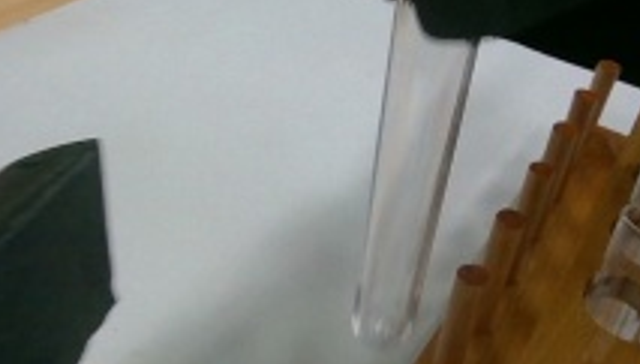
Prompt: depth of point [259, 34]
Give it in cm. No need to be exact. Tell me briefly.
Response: 44 cm from the camera.

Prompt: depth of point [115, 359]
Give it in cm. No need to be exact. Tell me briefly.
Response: 25 cm from the camera.

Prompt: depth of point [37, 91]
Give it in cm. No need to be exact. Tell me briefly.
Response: 37 cm from the camera.

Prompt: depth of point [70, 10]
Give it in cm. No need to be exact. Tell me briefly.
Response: 44 cm from the camera.

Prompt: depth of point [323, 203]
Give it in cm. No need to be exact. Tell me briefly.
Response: 32 cm from the camera.

